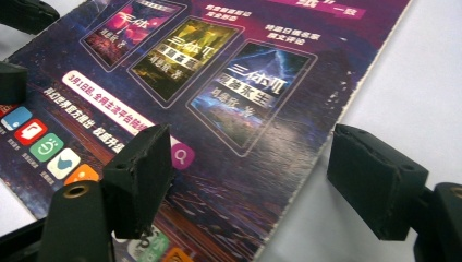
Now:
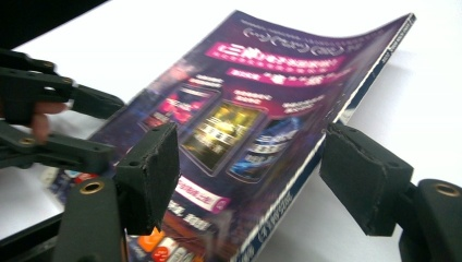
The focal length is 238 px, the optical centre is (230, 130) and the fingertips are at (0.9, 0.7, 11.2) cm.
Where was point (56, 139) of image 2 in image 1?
out of view
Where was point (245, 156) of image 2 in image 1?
[212, 89]
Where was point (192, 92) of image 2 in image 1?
[151, 5]
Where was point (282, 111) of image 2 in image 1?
[264, 35]
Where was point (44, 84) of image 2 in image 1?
out of view
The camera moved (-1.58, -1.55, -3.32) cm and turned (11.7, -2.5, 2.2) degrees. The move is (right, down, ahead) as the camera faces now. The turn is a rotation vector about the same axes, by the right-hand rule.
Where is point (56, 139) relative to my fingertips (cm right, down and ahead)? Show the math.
Same point in image 1: out of view, so can't triangulate
Depth ~ 14.5 cm
Right of the camera ~ -10.8 cm
Down from the camera ~ 0.5 cm
Offset = (right, down, depth) - fingertips = (-10.8, 0.5, 14.5) - (0.9, 0.7, 11.2) = (-11.7, -0.2, 3.3) cm
Between the fingers? no
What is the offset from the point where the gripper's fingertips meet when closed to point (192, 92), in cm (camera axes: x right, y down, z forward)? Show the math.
Same point in image 1: (151, 5)
Lens distortion: small
Corrected for the turn = (151, 5) rotated by (-11.7, 2.5, -2.2) degrees = (165, 65)
Disparity in x = 165 - 192 = -27 px
Pixels from centre = 165 - 230 = -65 px
Depth = (focal length * move right - pixels from centre * move ahead) / disparity = (238 * (-1.58) - (-65) * (-3.32)) / (-27) = (-376.04 - 215.8) / (-27) = -591.84 / (-27) = 21.9 cm
Right of the camera = (x - centre x) * depth / focal length = (192 - 230) * 21.9 / 238 = -3.5 cm
Down from the camera = (y - centre y) * depth / focal length = (92 - 130) * 21.9 / 238 = -3.5 cm
Offset = (right, down, depth) - fingertips = (-3.5, -3.5, 21.9) - (0.9, 0.7, 11.2) = (-4.4, -4.2, 10.7) cm
Between the fingers? no
